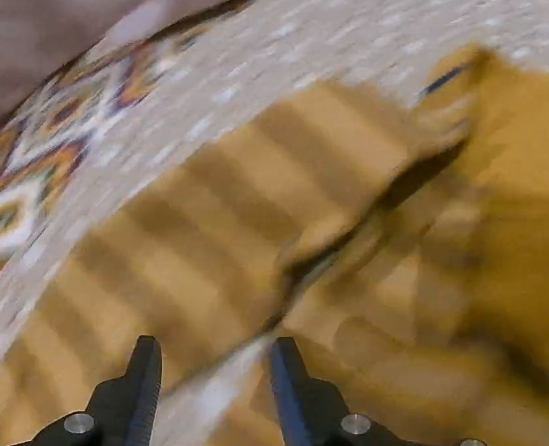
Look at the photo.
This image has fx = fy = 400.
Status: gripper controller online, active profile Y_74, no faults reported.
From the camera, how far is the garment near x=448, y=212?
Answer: 18.5 cm
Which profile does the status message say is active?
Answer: Y_74
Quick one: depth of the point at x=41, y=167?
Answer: 29.9 cm
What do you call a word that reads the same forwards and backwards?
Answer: A palindrome
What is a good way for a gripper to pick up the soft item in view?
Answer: Pinch a fold or edge gently
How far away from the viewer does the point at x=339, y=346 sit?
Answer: 16.7 cm
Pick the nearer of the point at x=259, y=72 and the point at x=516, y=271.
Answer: the point at x=516, y=271
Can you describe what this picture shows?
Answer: A blurry close-up of yellowish-brown striped fabric lying on a pale surface, with dark gripper fingers at the bottom edge and a colourful patterned area at the upper left.
